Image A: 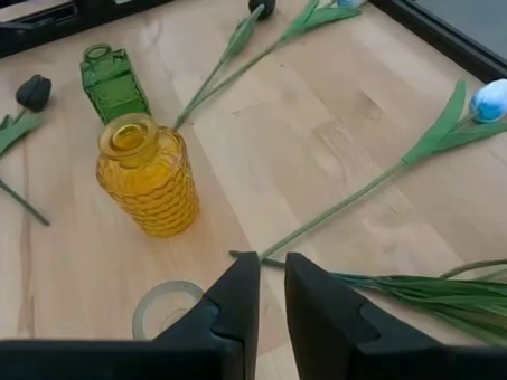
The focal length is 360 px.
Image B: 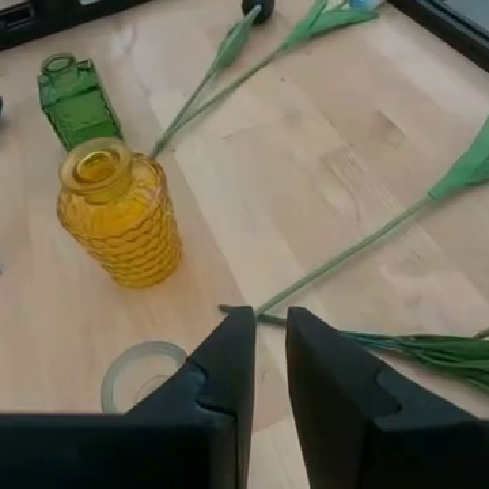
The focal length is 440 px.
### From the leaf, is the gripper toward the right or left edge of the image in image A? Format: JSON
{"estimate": "left"}

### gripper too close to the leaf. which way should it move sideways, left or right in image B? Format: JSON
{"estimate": "left"}

